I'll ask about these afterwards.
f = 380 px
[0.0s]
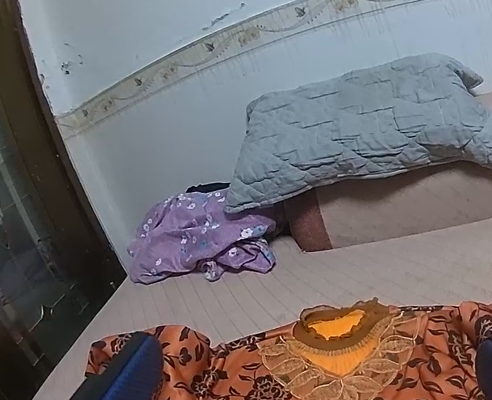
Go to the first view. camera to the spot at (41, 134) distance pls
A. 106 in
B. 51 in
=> B. 51 in
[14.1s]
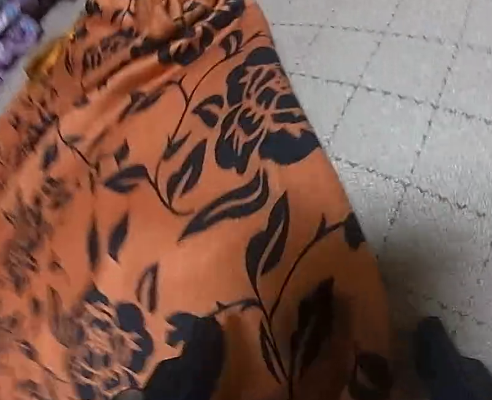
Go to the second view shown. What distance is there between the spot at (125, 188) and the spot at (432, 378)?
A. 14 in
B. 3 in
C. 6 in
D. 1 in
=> C. 6 in
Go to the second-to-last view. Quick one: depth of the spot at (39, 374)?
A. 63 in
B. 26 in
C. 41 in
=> C. 41 in
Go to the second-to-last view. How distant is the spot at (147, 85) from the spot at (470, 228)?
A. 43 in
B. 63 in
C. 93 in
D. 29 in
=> A. 43 in
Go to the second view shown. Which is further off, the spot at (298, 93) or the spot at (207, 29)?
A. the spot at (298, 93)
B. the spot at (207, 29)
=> B. the spot at (207, 29)
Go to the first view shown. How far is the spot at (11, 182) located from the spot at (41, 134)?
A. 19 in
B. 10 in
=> B. 10 in
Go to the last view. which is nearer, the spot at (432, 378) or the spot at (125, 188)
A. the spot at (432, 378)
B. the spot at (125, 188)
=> A. the spot at (432, 378)
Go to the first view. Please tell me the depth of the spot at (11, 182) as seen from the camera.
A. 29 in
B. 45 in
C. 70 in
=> B. 45 in
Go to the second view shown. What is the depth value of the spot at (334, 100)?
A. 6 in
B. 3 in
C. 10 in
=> A. 6 in
